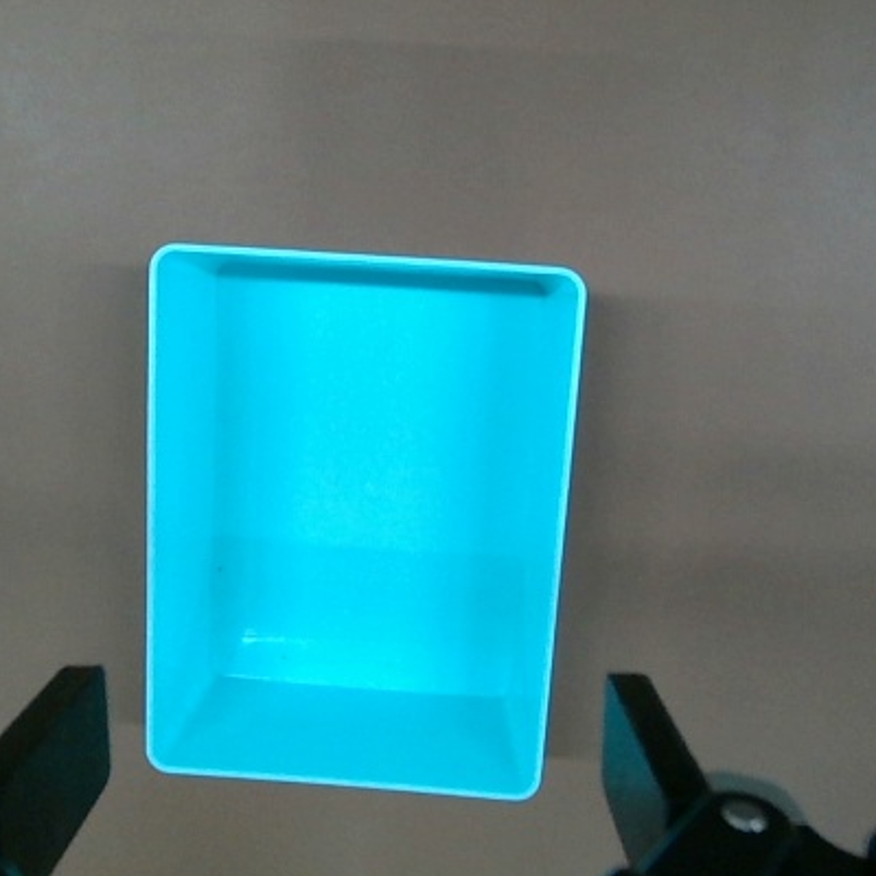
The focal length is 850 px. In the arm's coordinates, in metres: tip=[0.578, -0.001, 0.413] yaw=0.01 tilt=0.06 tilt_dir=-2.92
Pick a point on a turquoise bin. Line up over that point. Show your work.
Turquoise bin: at (362, 432)
Where the gripper would land: (430, 393)
Error right in the picture ≈ -0.047 m
Error up in the picture ≈ -0.027 m
Picture right, in the arm's axes = (cos(yaw), sin(yaw)) = (cos(0.01), sin(0.01)) = (1.000, 0.010)
Picture up, in the arm's axes = (-sin(yaw), cos(yaw)) = (-0.010, 1.000)
Move = error right × picture right + error up × picture up = -0.047 × (1.000, 0.010) + (-0.027) × (-0.010, 1.000) = (-0.047, -0.027) m
Goal = tip + move = (0.578, -0.001) + (-0.047, -0.027) = (0.531, -0.028) m
Length of the move = √((-0.047)² + (-0.027)²) = 0.054 m
Already lined up (within 0.02 m)? 0.054 ≥ 0.02, so no
